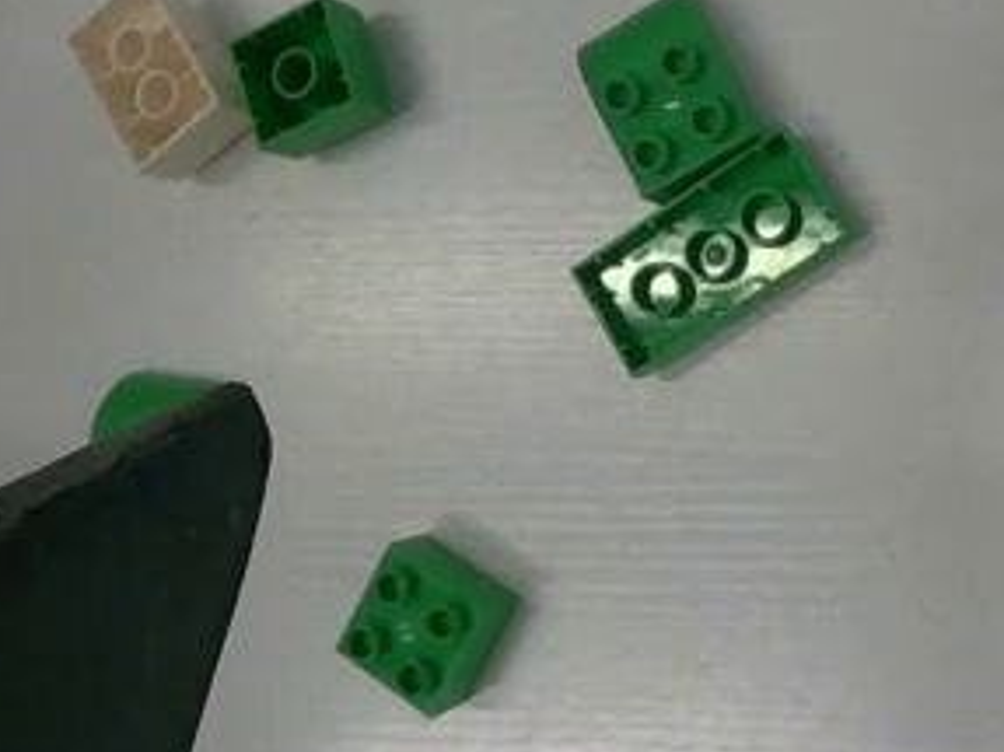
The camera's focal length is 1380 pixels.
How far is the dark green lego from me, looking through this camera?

331 mm.

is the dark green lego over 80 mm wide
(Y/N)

N.

